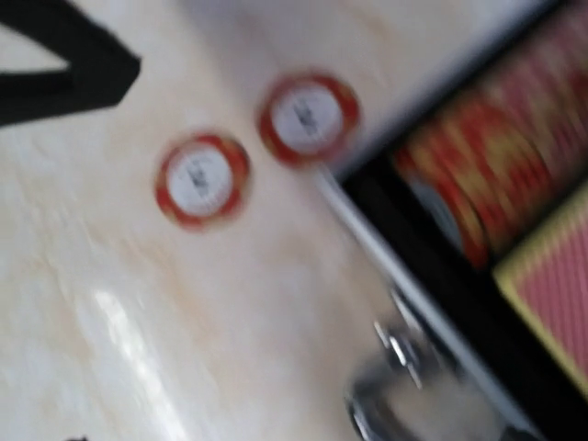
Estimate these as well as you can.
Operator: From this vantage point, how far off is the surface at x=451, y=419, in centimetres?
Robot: 14.3 cm
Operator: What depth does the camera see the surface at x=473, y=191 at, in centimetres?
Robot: 11.6 cm
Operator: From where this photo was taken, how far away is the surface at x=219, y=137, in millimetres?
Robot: 187 mm
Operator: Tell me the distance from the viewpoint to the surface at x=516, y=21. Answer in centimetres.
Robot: 13.7 cm
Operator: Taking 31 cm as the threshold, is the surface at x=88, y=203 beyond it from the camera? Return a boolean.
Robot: false
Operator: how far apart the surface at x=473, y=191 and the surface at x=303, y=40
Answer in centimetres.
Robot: 10.8 cm
